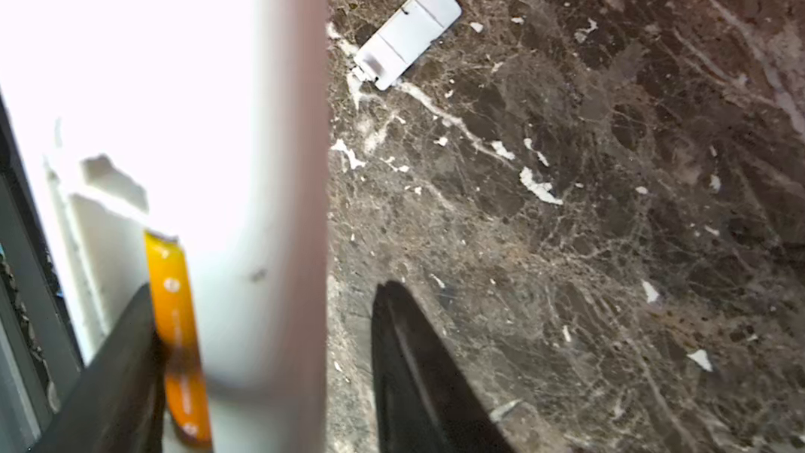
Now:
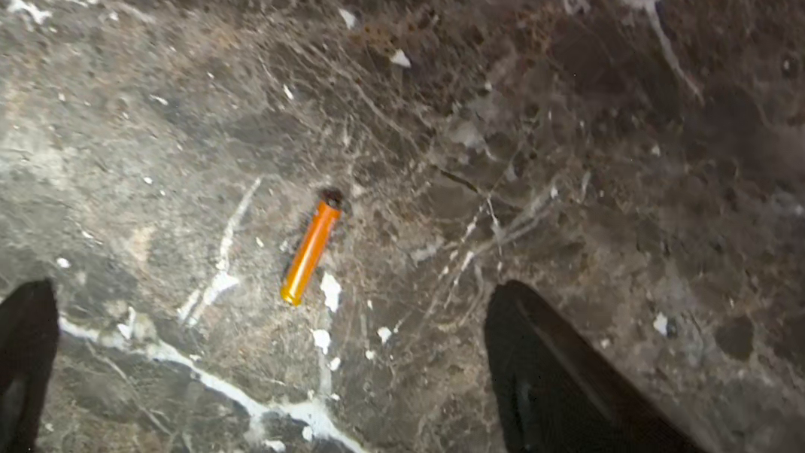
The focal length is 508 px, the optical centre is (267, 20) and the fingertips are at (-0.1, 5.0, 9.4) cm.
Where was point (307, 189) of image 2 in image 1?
[561, 438]
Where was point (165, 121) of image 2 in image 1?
[437, 302]
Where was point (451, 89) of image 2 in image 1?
[755, 419]
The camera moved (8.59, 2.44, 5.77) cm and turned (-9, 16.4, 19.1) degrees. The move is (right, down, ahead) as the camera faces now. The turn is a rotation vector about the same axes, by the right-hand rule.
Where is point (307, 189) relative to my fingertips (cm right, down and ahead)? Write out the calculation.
Same point in image 1: (561, 438)
Lens distortion: small
Without the rotation = (561, 438) rotated by (9, -16.4, -19.1) degrees = (457, 208)
Parallax in x = 457 − 307 = 150 px
Pixels from centre = 457 − 267 = 190 px
Depth = (focal length × move right − pixels from centre × move ahead) / parallax = (508 × 8.59 − 190 × 5.77) / 150 = (4363.72 − 1096.3) / 150 = 3267.42 / 150 = 21.8 cm
Right of the camera ≈ 1.7 cm
Down from the camera ≈ 6.7 cm
Offset = (right, down, depth) − fingertips = (1.7, 6.7, 21.8) − (-0.1, 5.0, 9.4) = (1.8, 1.7, 12.4) cm
Between the fingers? no
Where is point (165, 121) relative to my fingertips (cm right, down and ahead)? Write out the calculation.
Same point in image 1: (437, 302)
Lens distortion: small
Without the rotation = (437, 302) rotated by (9, -16.4, -19.1) degrees = (342, 153)
Parallax in x = 342 − 165 = 177 px
Pixels from centre = 342 − 267 = 75 px
Depth = (focal length × move right − pixels from centre × move ahead) / parallax = (508 × 8.59 − 75 × 5.77) / 177 = (4363.72 − 432.75) / 177 = 3930.97 / 177 = 22.2 cm
Right of the camera ≈ -4.5 cm
Down from the camera ≈ 4.1 cm
Offset = (right, down, depth) − fingertips = (-4.5, 4.1, 22.2) − (-0.1, 5.0, 9.4) = (-4.4, -0.9, 12.8) cm
Between the fingers? no
